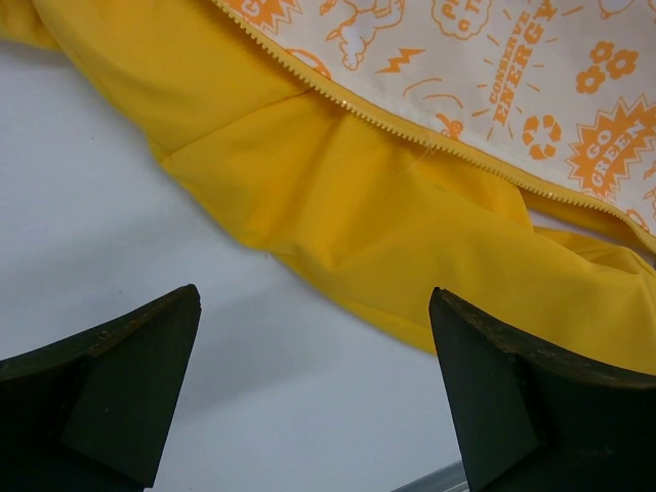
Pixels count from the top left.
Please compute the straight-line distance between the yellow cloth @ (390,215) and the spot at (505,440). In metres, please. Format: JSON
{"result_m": 0.162}
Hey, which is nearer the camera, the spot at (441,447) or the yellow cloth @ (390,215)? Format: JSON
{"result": "yellow cloth @ (390,215)"}
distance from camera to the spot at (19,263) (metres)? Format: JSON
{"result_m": 0.258}
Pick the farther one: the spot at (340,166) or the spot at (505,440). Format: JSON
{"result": "spot at (340,166)"}
